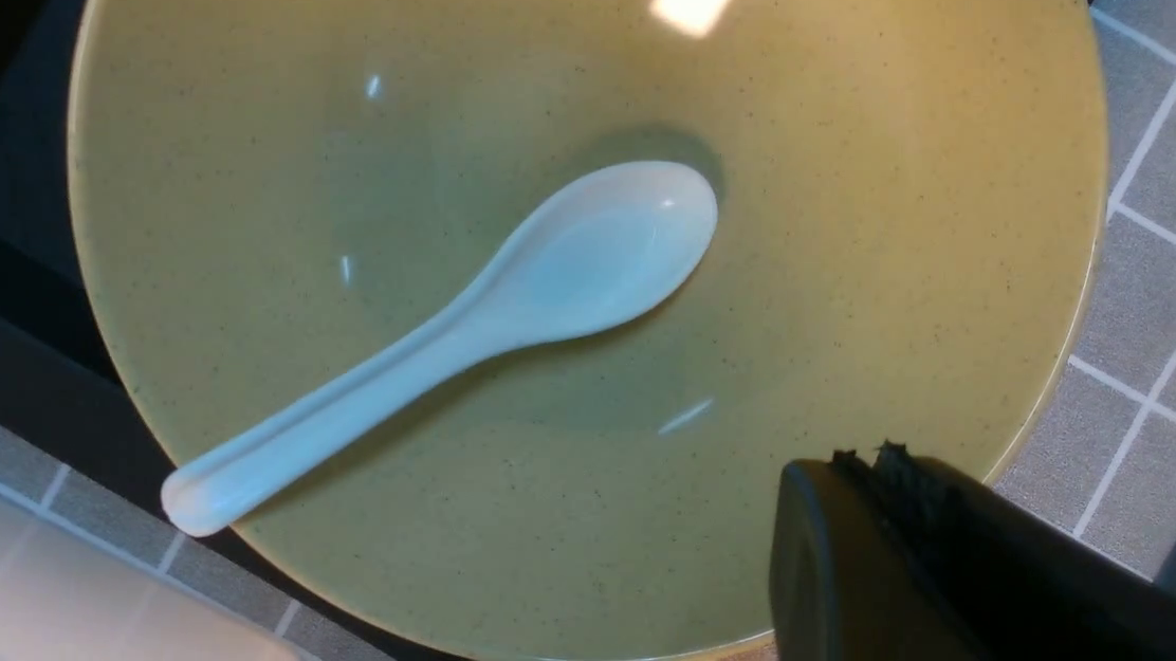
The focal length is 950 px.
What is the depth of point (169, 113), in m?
0.21
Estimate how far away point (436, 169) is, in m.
0.26
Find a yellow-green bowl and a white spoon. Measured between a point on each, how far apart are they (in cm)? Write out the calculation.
Yellow-green bowl: at (352, 58), depth ≈ 24.7 cm
White spoon: at (500, 313), depth ≈ 25.2 cm
Offset in the image plane ≈ 7.6 cm
Depth offset = 25.2 − 24.7 = 0.5 cm
Straight-line distance = √(offset in the image plane² + depth offset²) = √(7.6² + 0.5²) = 7.6 cm
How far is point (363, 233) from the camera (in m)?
0.25
